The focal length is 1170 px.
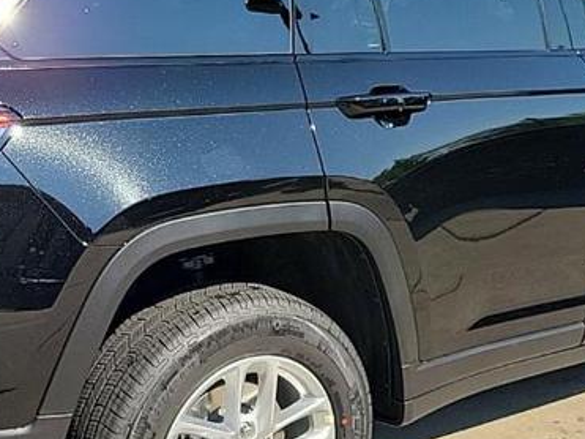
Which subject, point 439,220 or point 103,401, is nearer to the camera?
point 103,401

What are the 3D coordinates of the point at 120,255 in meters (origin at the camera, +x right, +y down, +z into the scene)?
(-0.37, 0.08, 2.52)

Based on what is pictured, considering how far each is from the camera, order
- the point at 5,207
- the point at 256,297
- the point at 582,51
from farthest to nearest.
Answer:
1. the point at 582,51
2. the point at 256,297
3. the point at 5,207

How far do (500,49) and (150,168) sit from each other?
1236 mm

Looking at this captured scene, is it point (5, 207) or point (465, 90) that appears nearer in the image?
point (5, 207)

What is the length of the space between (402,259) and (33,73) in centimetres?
109

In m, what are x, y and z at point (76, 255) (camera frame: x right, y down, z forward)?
(-0.46, 0.08, 2.46)

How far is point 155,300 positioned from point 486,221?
0.93m

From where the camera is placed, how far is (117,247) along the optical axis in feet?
8.24

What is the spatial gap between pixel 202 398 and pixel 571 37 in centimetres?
158

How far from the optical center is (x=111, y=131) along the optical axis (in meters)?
2.51

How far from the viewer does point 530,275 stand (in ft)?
11.1

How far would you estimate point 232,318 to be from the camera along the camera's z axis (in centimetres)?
275

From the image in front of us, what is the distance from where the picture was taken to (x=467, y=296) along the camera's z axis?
3.24 m

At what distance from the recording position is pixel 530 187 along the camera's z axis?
10.8 ft

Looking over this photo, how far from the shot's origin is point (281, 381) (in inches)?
116

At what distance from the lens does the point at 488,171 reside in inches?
125

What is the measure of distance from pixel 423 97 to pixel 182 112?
0.71 m

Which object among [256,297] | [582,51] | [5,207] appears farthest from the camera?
[582,51]

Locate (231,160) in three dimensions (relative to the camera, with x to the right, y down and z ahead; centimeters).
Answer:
(-14, -13, 267)

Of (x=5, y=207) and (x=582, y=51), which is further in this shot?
(x=582, y=51)

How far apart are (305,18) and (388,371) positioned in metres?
0.97

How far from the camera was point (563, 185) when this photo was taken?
11.1 feet
